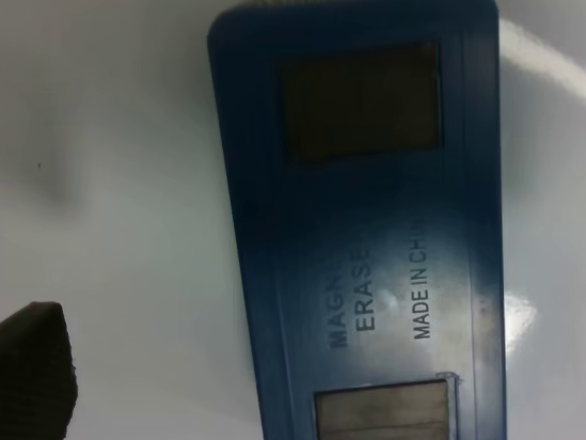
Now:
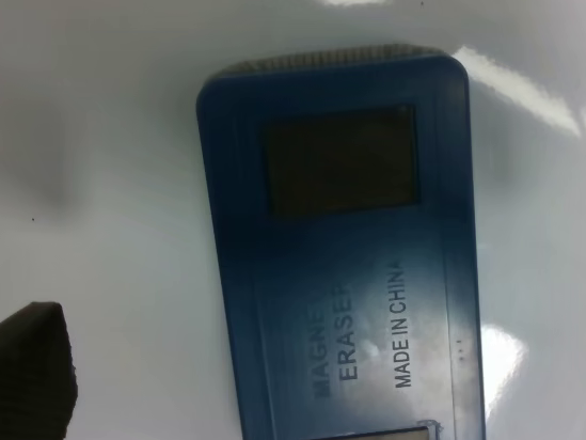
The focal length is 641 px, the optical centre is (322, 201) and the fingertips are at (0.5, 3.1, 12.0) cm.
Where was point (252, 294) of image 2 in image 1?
[267, 243]
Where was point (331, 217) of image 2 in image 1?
[349, 162]
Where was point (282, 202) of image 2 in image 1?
[298, 147]
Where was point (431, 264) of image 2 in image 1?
[453, 213]
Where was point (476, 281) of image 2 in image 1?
[500, 231]
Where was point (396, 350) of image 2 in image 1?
[415, 301]
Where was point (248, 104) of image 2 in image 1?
[262, 37]
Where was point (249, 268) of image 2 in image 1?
[264, 219]
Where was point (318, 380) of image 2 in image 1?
[334, 330]
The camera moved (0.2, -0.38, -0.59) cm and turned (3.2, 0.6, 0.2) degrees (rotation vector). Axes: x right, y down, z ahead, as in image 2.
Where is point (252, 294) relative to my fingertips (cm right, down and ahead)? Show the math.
In image 1: (267, 243)
Lens distortion: small
Corrected for the turn = (267, 243) rotated by (-3.2, -0.6, -0.2) degrees = (260, 279)
Parallax in y = 279 - 294 = -15 px
Pixels from centre = 279 - 201 = 78 px
Depth = (focal length * move down - pixels from centre * move ahead) / parallax = (641 * (-0.38) - 78 * (-0.59)) / (-15) = (-243.58 - (-46.02)) / (-15) = -197.56 / (-15) = 13.2 cm
Right of the camera = (x - centre x) * depth / focal length = (252 - 322) * 13.2 / 641 = -1.4 cm
Down from the camera = (y - centre y) * depth / focal length = (294 - 201) * 13.2 / 641 = 1.9 cm
From the fingertips = (right, down, depth) - fingertips = (-1.4, 1.9, 13.2) - (0.5, 3.1, 12.0) = (-1.9, -1.2, 1.2) cm
Between the fingers? no
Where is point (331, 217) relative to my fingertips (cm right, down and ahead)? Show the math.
In image 1: (349, 162)
Lens distortion: small
Corrected for the turn = (349, 162) rotated by (-3.2, -0.6, -0.2) degrees = (342, 198)
Parallax in y = 198 - 217 = -19 px
Pixels from centre = 198 - 201 = -3 px
Depth = (focal length * move down - pixels from centre * move ahead) / parallax = (641 * (-0.38) - (-3) * (-0.59)) / (-19) = (-243.58 - 1.77) / (-19) = -245.35 / (-19) = 12.9 cm
Right of the camera = (x - centre x) * depth / focal length = (331 - 322) * 12.9 / 641 = 0.2 cm
Down from the camera = (y - centre y) * depth / focal length = (217 - 201) * 12.9 / 641 = 0.3 cm
From the fingertips = (right, down, depth) - fingertips = (0.2, 0.3, 12.9) - (0.5, 3.1, 12.0) = (-0.3, -2.8, 0.9) cm
Between the fingers? no
